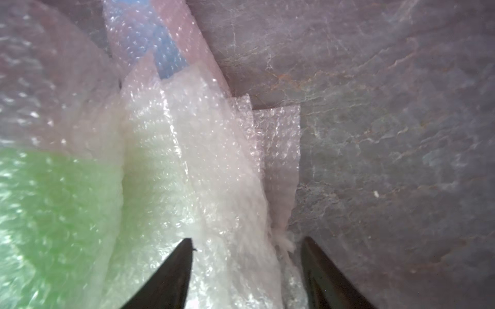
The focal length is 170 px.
whats the distance to the bubble wrap seen at (179, 213) from the gripper fingers
(Unit: centimetres) Format: JSON
Answer: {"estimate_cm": 6.4}
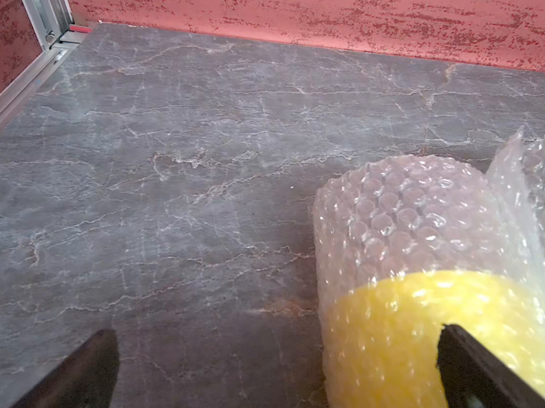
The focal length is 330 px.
whats the distance to the bubble wrap seen at (422, 248) from the gripper fingers
(Unit: centimetres) Format: JSON
Answer: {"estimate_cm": 6.3}
